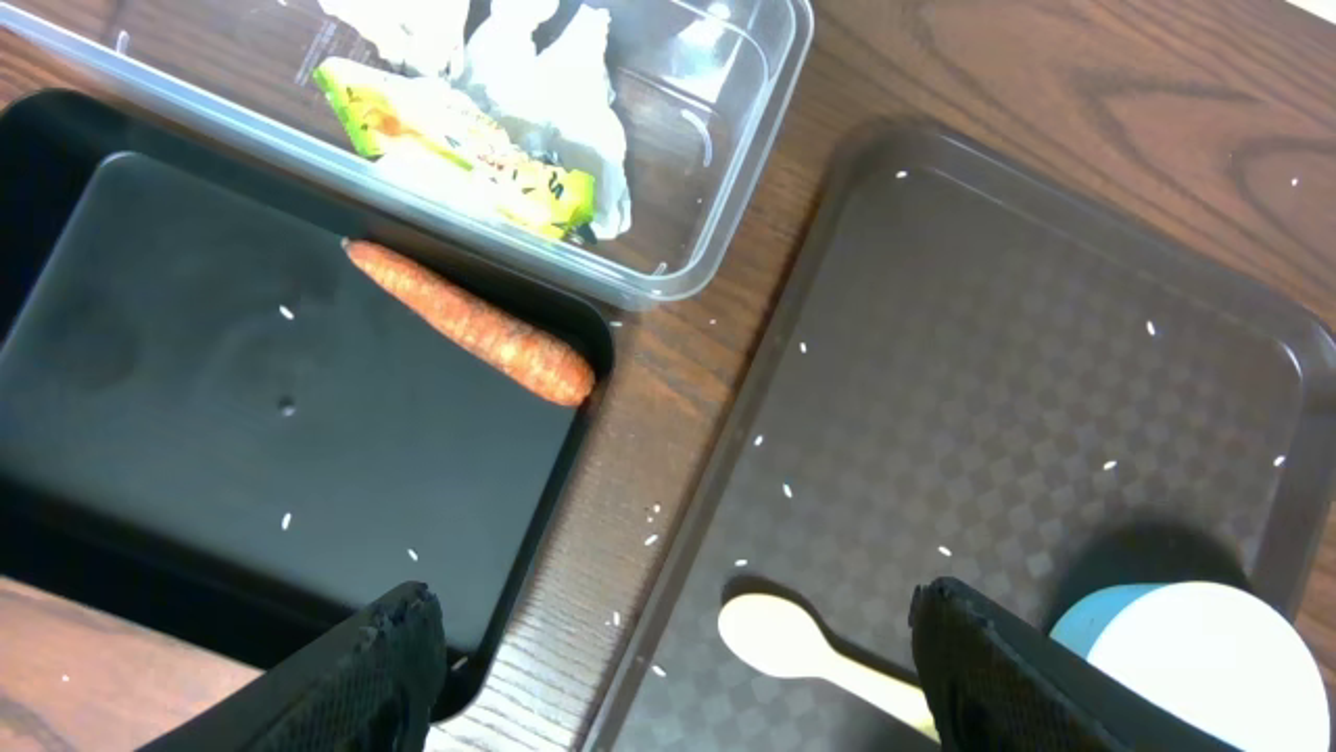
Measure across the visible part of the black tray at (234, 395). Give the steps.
Physical size ≈ 19.9 cm
Edge pixels: (154, 627), (326, 192)
Size in the image = √((326 − 154)² + (627 − 192)²) = 468 px
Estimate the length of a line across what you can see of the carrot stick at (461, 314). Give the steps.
Physical size ≈ 13.3 cm
Edge pixels: (345, 245), (588, 391)
Size in the image = √((588 − 345)² + (391 − 245)²) = 283 px
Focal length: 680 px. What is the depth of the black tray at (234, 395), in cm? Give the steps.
Depth = focal length × physical size ÷ size in the image = 680 × 19.9 ÷ 468 = 28.9 cm
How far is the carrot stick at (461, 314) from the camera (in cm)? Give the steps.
Depth = focal length × physical size ÷ size in the image = 680 × 13.3 ÷ 283 = 32.0 cm
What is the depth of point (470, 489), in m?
0.316
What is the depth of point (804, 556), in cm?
32.9
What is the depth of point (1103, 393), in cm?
35.1
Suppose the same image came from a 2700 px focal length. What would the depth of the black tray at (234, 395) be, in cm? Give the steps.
Depth = focal length × physical size ÷ size in the image = 2700 × 19.9 ÷ 468 = 114.8 cm
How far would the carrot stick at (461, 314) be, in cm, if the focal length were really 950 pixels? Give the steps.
Depth = focal length × physical size ÷ size in the image = 950 × 13.3 ÷ 283 = 44.6 cm
